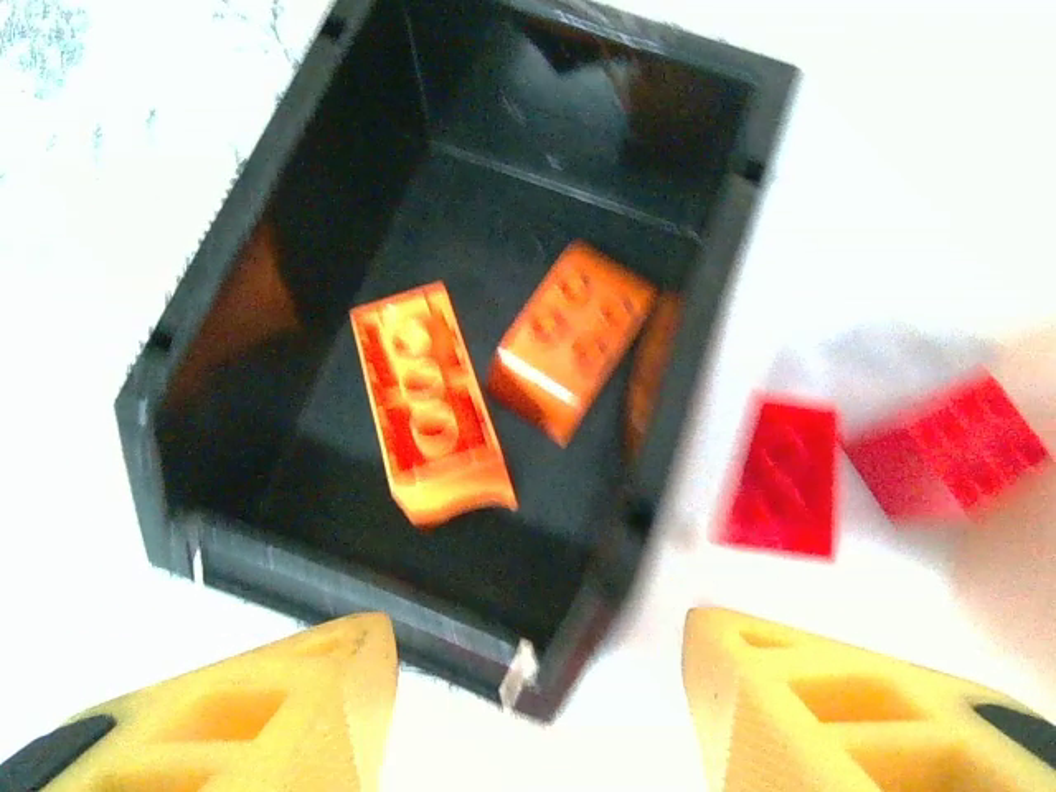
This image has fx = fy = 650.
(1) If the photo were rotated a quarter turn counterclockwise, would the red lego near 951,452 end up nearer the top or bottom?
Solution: top
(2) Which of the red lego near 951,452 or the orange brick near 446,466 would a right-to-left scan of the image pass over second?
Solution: the orange brick
